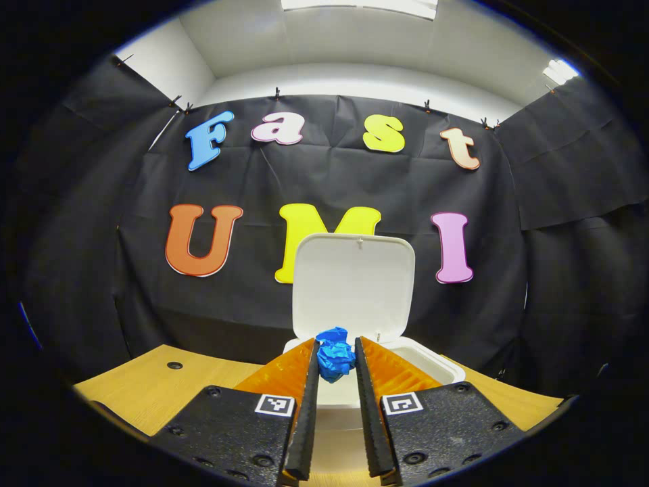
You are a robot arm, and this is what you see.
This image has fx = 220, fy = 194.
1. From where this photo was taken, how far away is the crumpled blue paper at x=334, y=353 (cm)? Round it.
The camera sees the crumpled blue paper at x=334, y=353 at a depth of 12 centimetres.
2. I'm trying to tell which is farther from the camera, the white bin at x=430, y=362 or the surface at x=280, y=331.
Out of the white bin at x=430, y=362 and the surface at x=280, y=331, the one further from the camera is the surface at x=280, y=331.
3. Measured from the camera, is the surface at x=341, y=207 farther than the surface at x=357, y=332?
Yes
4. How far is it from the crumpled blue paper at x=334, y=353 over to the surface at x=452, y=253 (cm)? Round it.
The actual distance between the crumpled blue paper at x=334, y=353 and the surface at x=452, y=253 is close to 70 centimetres.
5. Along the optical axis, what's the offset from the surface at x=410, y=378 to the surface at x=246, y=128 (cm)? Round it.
Relative to the surface at x=410, y=378, the surface at x=246, y=128 is further back by 65 centimetres.
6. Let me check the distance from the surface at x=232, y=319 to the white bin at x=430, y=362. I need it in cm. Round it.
The direct distance between the surface at x=232, y=319 and the white bin at x=430, y=362 works out to 59 centimetres.
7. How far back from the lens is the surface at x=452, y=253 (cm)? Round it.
The surface at x=452, y=253 sits 66 centimetres from the camera.
